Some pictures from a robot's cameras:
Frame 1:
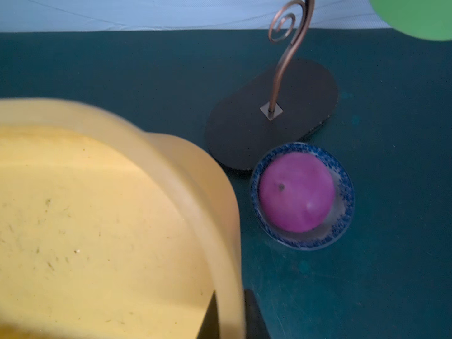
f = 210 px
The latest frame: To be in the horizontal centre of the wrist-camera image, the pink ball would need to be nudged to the left.
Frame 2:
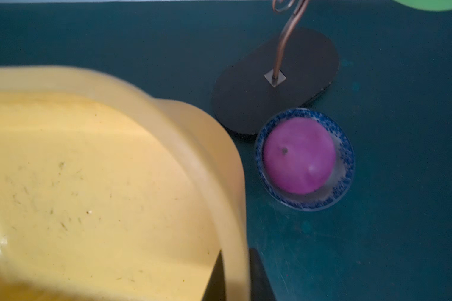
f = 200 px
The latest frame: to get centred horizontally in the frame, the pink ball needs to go left.
